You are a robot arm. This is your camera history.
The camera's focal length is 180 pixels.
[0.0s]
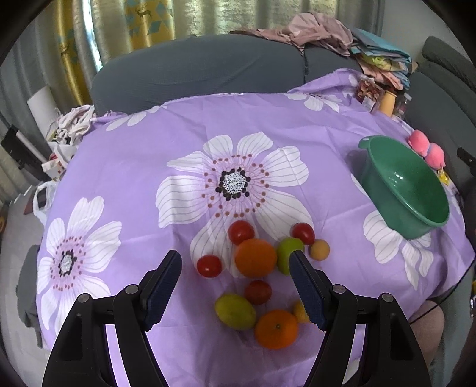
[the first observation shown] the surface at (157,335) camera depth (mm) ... 142
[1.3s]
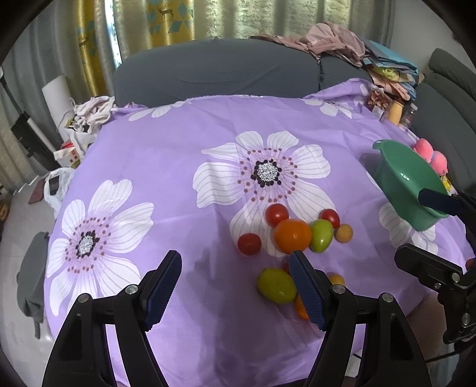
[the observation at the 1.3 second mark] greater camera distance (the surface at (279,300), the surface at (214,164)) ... surface at (214,164)
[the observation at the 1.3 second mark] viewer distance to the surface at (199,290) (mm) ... 174
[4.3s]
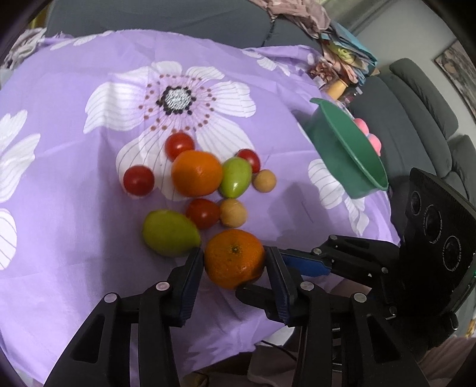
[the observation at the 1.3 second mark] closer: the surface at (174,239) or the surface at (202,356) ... surface at (202,356)
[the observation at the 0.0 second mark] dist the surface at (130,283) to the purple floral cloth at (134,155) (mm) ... 251
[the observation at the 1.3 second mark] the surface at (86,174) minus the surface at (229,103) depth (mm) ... -167
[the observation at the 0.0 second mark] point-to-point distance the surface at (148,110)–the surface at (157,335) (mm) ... 546
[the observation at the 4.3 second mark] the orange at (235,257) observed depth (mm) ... 106
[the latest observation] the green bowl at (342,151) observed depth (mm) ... 217
